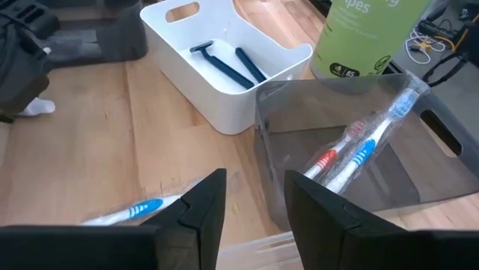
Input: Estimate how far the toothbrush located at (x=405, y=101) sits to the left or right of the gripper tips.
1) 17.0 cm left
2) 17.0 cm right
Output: 2
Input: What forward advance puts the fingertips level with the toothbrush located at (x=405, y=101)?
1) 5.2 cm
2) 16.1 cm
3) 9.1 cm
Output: 2
